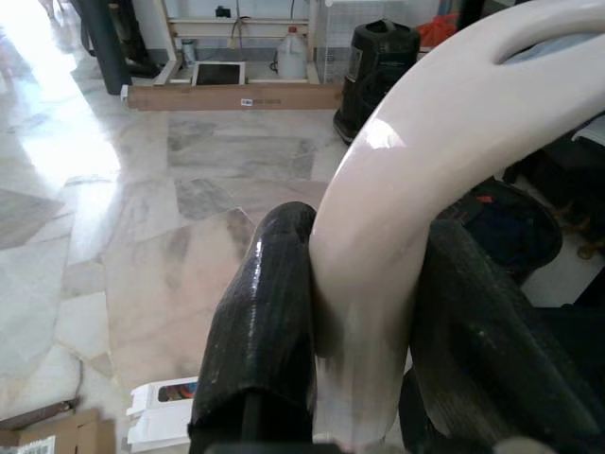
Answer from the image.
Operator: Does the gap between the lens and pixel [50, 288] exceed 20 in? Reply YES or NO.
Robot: YES
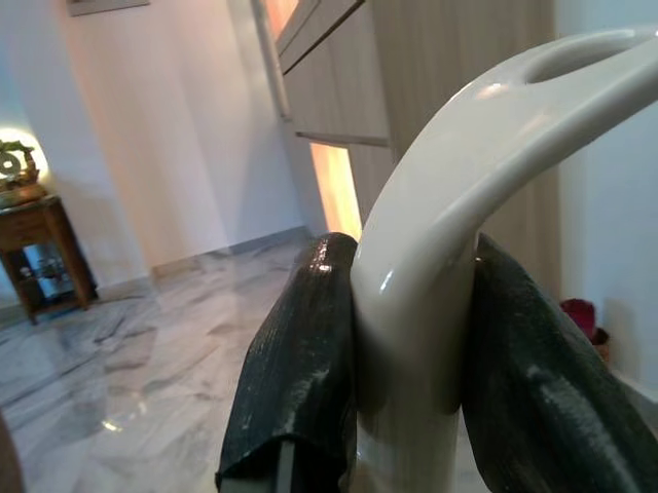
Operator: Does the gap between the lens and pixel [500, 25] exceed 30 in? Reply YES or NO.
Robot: YES
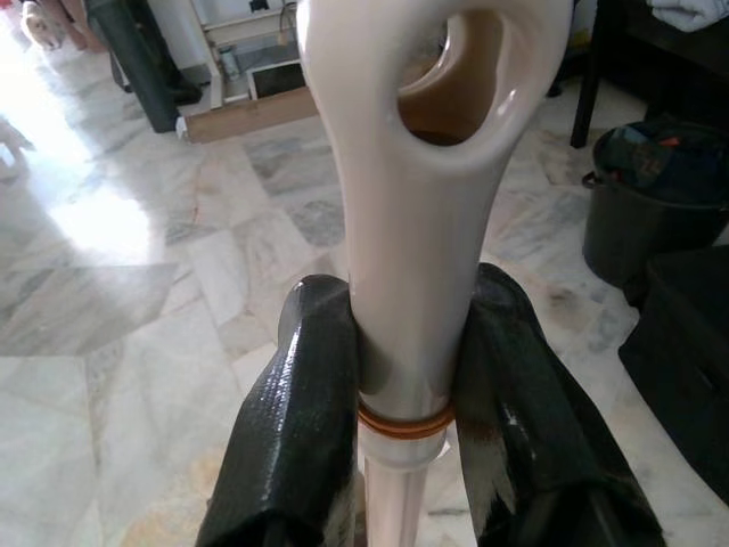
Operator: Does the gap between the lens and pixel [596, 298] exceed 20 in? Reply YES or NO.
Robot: YES
